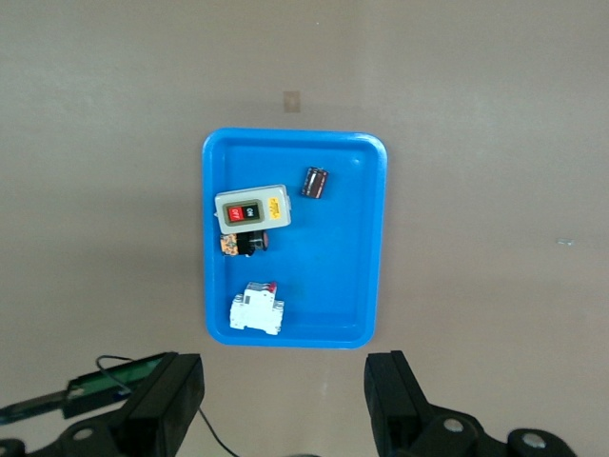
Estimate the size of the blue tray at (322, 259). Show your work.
Physical size: about 33.0 cm
Opposite edges: (287, 346), (295, 131)
Size in pixels = sqrt((295 - 287)^2 + (346 - 131)^2) = 215 px
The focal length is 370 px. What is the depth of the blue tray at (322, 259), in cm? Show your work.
Depth = focal length * physical size / size in pixels = 370 * 33.0 / 215 = 56.8 cm
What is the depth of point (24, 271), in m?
0.59
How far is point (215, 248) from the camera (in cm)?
55.3
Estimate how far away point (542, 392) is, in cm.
63.3
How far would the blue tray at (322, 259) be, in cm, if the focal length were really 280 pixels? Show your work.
Depth = focal length * physical size / size in pixels = 280 * 33.0 / 215 = 43.0 cm
